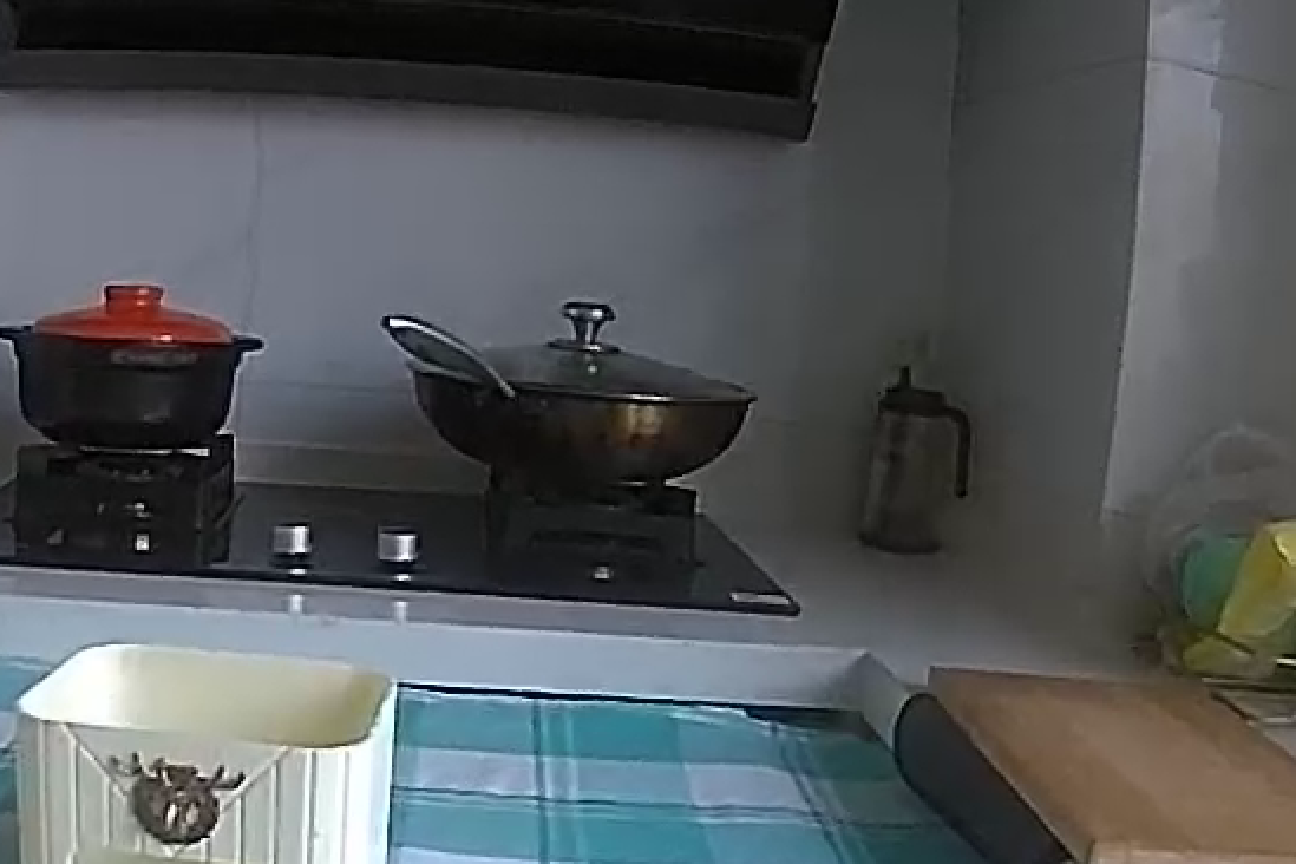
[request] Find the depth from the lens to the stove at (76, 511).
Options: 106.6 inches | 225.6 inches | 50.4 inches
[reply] 50.4 inches
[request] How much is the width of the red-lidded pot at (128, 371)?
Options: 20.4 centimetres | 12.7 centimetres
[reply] 20.4 centimetres
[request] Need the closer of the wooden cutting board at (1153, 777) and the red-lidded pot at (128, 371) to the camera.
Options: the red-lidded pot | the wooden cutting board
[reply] the wooden cutting board
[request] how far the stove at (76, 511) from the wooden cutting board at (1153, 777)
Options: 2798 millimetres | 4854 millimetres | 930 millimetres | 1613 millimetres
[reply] 930 millimetres
